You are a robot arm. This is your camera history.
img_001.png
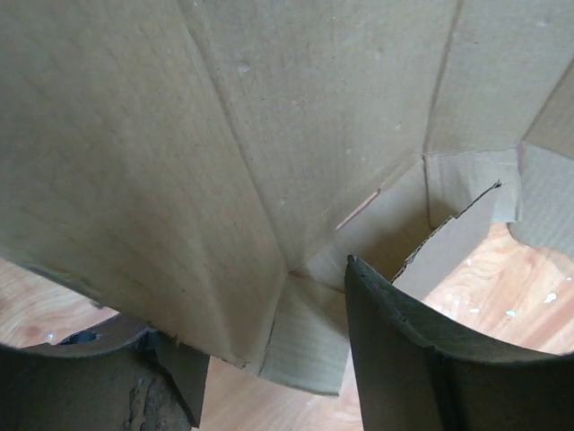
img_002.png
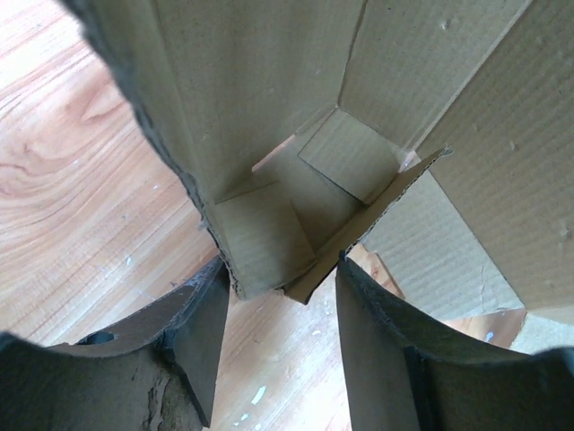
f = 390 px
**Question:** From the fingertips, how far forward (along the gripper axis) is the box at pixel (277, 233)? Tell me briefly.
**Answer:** Around 2.7 cm to go.

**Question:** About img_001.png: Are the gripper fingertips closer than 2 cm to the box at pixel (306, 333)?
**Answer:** No

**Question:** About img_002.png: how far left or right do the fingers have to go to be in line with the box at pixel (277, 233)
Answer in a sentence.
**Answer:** That's 0.3 cm left.

